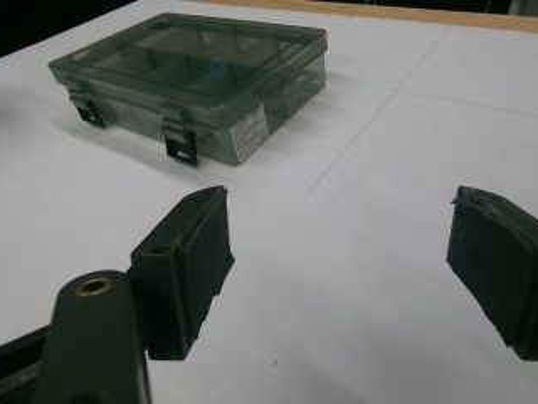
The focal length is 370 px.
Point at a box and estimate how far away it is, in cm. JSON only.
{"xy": [189, 105], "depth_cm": 22.7}
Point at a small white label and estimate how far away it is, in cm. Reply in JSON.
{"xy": [249, 130], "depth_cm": 24.8}
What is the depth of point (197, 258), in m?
0.078
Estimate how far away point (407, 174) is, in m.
0.229
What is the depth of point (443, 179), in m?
0.223
